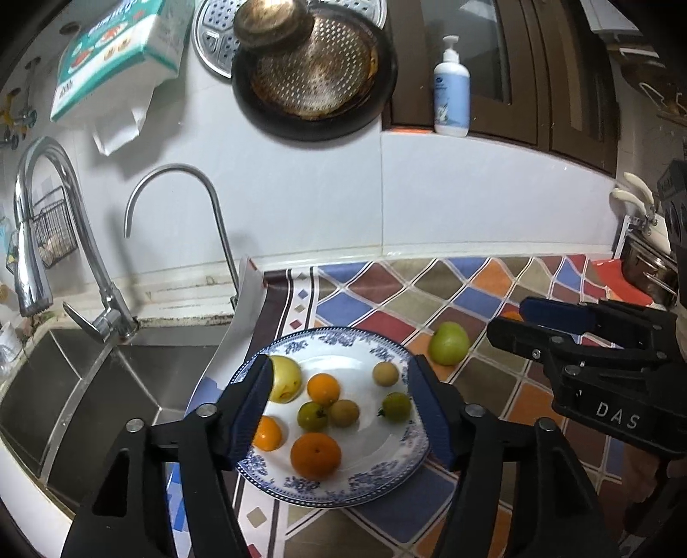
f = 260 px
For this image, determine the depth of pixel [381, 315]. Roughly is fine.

372 millimeters.

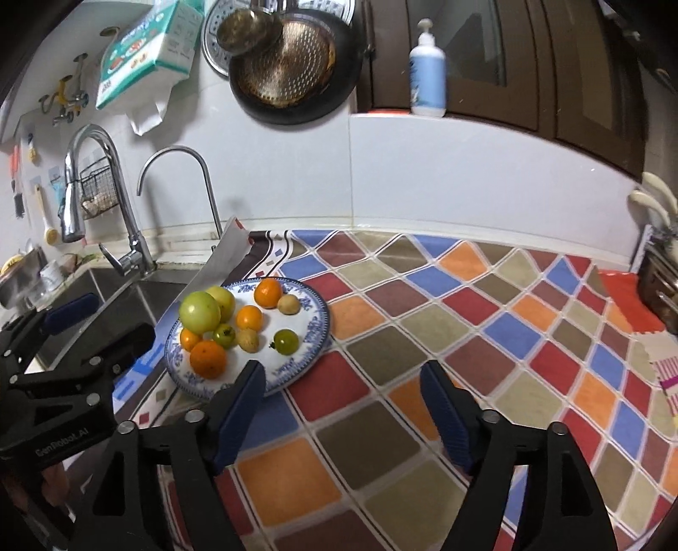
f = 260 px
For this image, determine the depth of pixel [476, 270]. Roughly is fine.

407 millimeters.

